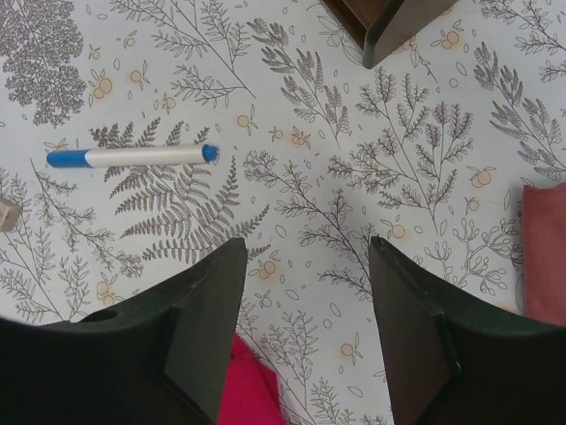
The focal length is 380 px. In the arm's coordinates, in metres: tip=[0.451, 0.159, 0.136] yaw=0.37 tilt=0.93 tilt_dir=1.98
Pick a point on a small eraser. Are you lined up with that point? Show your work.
Small eraser: pixel (10, 211)
Going straight down, the gripper lands at: (317, 234)
Gap right in the picture ≈ -0.223 m
Gap up in the picture ≈ 0.015 m
Picture right, in the arm's axes = (cos(yaw), sin(yaw)) = (cos(0.37), sin(0.37)) = (0.932, 0.362)
Picture up, in the arm's axes = (-sin(yaw), cos(yaw)) = (-0.362, 0.932)
Move = gap right × picture right + gap up × picture up = -0.223 × (0.932, 0.362) + 0.015 × (-0.362, 0.932) = (-0.213, -0.067) m
Target = tip + move = (0.451, 0.159) + (-0.213, -0.067) = (0.238, 0.092) m
Length of the move = √((-0.213)² + (-0.067)²) = 0.223 m
Lined up (within 0.02 m)? 0.223 ≥ 0.02, so no
